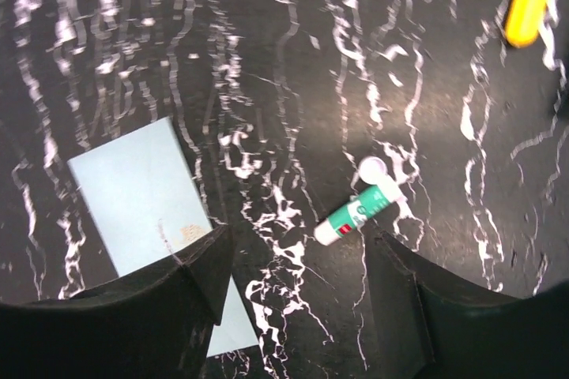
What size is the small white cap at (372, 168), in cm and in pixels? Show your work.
Physical size ≈ 2.2 cm
Edge pixels: (361, 180), (381, 160)
Size in pixels = √((381 - 361)² + (180 - 160)²) = 28 px
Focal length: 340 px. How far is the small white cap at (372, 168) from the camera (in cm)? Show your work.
Depth = focal length · physical size / size in pixels = 340 · 2.2 / 28 = 26.7 cm
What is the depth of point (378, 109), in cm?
26.9
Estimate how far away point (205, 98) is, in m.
0.288
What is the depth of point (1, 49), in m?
0.309
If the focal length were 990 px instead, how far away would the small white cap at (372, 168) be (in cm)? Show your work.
Depth = focal length · physical size / size in pixels = 990 · 2.2 / 28 = 77.8 cm
